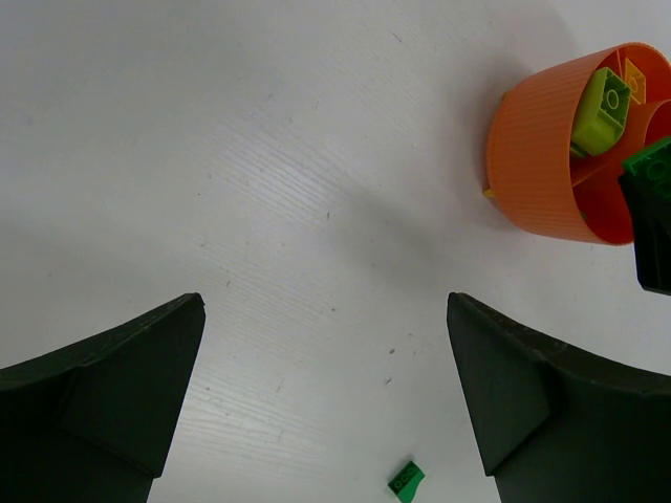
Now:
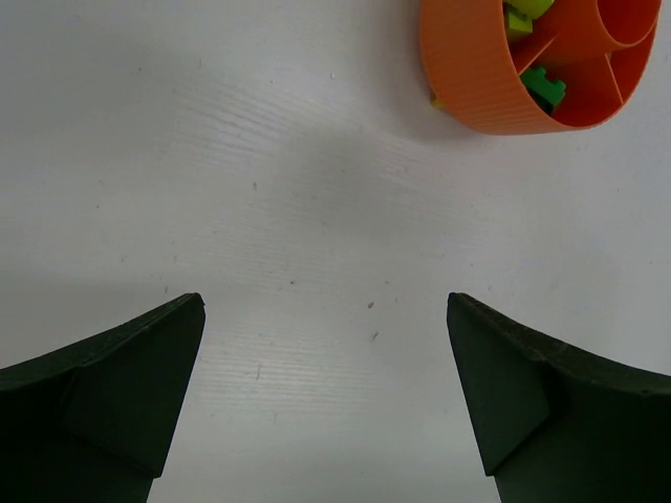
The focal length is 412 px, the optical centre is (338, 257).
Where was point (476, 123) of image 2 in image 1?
[521, 216]
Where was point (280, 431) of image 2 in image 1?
[280, 449]
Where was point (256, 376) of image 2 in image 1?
[276, 388]
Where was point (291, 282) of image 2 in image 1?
[333, 309]
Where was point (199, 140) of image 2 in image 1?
[297, 165]
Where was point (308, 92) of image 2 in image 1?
[392, 153]
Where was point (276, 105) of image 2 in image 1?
[364, 156]
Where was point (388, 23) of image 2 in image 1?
[465, 119]
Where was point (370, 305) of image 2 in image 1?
[392, 351]
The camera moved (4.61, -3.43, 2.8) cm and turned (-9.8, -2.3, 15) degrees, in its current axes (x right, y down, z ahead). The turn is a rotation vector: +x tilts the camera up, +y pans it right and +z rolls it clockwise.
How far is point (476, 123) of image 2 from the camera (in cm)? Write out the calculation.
Same point in image 1: (521, 216)
Lens distortion: small
Without the rotation = (521, 216) rotated by (9.8, 2.3, -15) degrees = (522, 90)
Disparity in x = 522 - 476 = 46 px
Pixels from centre = 522 - 338 = 184 px
Depth = (focal length * move right - pixels from centre * move ahead) / disparity = (412 * 4.61 - 184 * 2.8) / 46 = (1899.32 - 515.2) / 46 = 1384.12 / 46 = 30.1 cm
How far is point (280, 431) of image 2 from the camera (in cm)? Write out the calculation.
Same point in image 1: (280, 449)
Lens distortion: small
Without the rotation = (280, 449) rotated by (9.8, 2.3, -15) degrees = (339, 375)
Disparity in x = 339 - 280 = 59 px
Pixels from centre = 339 - 338 = 1 px
Depth = (focal length * move right - pixels from centre * move ahead) / disparity = (412 * 4.61 - 1 * 2.8) / 59 = (1899.32 - 2.8) / 59 = 1896.52 / 59 = 32.1 cm
